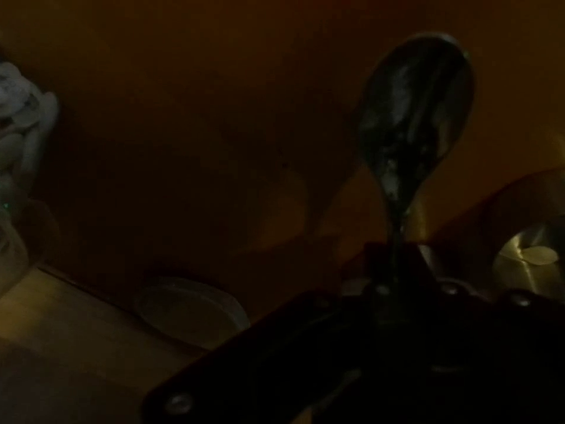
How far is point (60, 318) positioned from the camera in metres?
0.249

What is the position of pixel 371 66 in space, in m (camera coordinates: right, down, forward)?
(0.031, -0.051, 0.149)

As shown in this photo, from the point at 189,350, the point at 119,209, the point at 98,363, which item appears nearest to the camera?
the point at 119,209

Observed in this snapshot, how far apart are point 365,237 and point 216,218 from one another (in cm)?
7.4

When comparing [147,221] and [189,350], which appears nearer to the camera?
[147,221]

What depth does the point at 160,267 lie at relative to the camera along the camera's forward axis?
247mm

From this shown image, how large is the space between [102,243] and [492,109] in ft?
0.651

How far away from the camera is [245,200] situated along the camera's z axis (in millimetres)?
204

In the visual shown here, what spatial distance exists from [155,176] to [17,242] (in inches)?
2.94

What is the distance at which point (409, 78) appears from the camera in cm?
12.5

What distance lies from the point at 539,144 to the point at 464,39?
2.25 inches

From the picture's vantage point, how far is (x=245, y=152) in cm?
18.3

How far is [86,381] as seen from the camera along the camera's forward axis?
24.4cm

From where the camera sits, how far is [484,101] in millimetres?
154

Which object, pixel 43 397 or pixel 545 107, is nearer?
pixel 545 107

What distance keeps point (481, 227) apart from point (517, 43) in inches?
3.49

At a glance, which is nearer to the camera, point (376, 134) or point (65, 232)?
point (376, 134)

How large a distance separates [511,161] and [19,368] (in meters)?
0.251

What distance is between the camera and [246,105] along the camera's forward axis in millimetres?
167

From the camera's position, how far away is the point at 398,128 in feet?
0.431

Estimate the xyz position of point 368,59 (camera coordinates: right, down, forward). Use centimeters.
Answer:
(3.0, -5.3, 14.8)

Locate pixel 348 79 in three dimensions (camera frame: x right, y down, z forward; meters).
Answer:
(0.024, -0.047, 0.154)

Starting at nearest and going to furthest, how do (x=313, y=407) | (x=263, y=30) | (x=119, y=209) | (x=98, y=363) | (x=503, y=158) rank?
(x=313, y=407) → (x=263, y=30) → (x=503, y=158) → (x=119, y=209) → (x=98, y=363)
